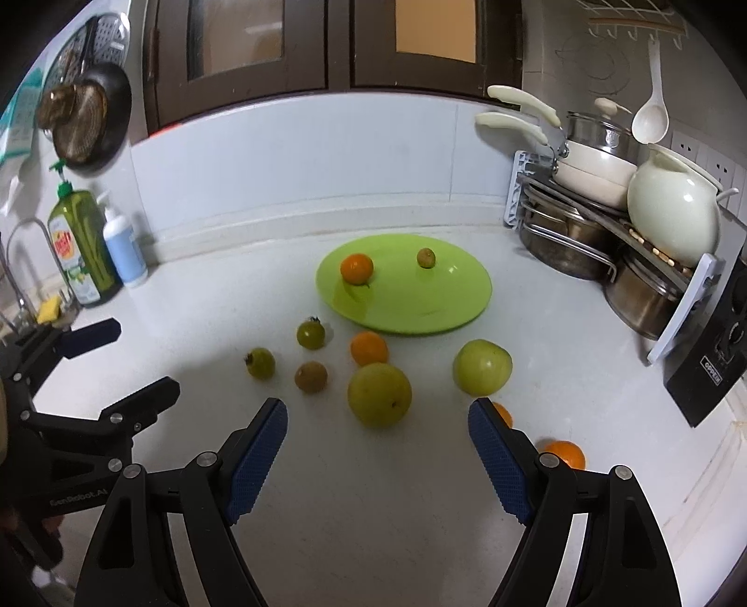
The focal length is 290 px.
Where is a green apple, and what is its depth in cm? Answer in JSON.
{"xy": [482, 367], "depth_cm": 21.5}
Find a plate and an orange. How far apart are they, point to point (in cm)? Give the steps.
Plate: pixel (448, 313), depth ≈ 30.5 cm
Orange: pixel (356, 267), depth ≈ 33.4 cm
Offset across the image ≈ 11.5 cm
Depth offset = 33.4 - 30.5 = 2.9 cm
Straight-line distance = √(offset across the image² + depth offset²) = √(11.5² + 2.9²) = 11.9 cm
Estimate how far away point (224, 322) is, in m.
0.311
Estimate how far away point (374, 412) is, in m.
0.194
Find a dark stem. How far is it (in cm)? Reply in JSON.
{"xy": [314, 319], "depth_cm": 28.3}
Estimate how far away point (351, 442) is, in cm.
20.7
